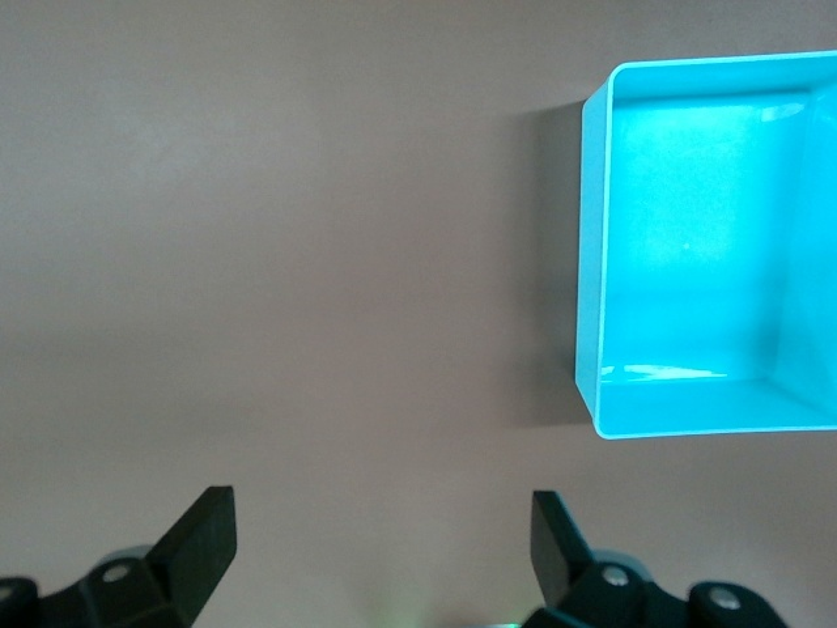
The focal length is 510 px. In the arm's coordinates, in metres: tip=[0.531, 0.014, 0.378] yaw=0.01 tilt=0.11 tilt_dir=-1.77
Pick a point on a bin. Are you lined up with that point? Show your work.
Bin: at (593, 262)
Going straight down, the gripper lands at: (414, 304)
Gap right in the picture ~ 0.149 m
Gap up in the picture ~ 0.044 m
Picture right, in the arm's axes = (cos(yaw), sin(yaw)) = (cos(0.01), sin(0.01)) = (1.000, 0.010)
Picture up, in the arm's axes = (-sin(yaw), cos(yaw)) = (-0.010, 1.000)
Move = gap right * picture right + gap up * picture up = 0.149 * (1.000, 0.010) + 0.044 * (-0.010, 1.000) = (0.149, 0.045) m
Goal = tip + move = (0.531, 0.014) + (0.149, 0.045) = (0.680, 0.059) m
Length of the move = sqrt(0.149**2 + 0.045**2) = 0.156 m
Lined up (within 0.02 m)? 0.156 >= 0.02, so no
